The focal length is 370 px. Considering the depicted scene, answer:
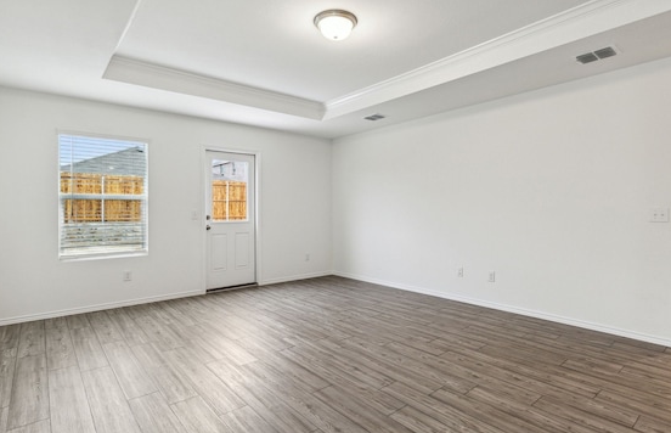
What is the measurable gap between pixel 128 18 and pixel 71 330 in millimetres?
3165

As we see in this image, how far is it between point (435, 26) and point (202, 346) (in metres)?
3.56

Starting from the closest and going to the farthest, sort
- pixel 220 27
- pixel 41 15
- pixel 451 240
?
1. pixel 41 15
2. pixel 220 27
3. pixel 451 240

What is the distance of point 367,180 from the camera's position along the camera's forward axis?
6296 millimetres

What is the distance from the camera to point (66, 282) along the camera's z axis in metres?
4.43

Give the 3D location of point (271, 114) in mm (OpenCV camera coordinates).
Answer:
(-903, -1442, 5181)

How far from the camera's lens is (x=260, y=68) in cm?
407

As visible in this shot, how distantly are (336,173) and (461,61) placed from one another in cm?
358

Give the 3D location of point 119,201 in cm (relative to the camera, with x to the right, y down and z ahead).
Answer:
(-283, -20, 486)

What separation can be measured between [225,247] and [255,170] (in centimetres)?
135

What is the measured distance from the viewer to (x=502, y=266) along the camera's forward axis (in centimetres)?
446

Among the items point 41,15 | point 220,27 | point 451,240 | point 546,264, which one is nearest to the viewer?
point 41,15

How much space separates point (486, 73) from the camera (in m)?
3.58

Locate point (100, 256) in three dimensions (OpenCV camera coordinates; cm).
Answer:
(-298, 50, 471)

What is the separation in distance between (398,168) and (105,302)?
4.44 meters

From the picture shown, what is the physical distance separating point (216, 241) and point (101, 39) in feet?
10.9

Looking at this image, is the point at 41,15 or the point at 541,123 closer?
the point at 41,15

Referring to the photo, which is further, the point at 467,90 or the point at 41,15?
the point at 467,90

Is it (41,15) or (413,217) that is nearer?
(41,15)

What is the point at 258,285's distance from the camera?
20.1ft

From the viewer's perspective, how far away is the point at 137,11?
2888 millimetres

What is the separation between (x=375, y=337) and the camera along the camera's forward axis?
3.61 metres

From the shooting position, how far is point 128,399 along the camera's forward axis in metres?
2.49
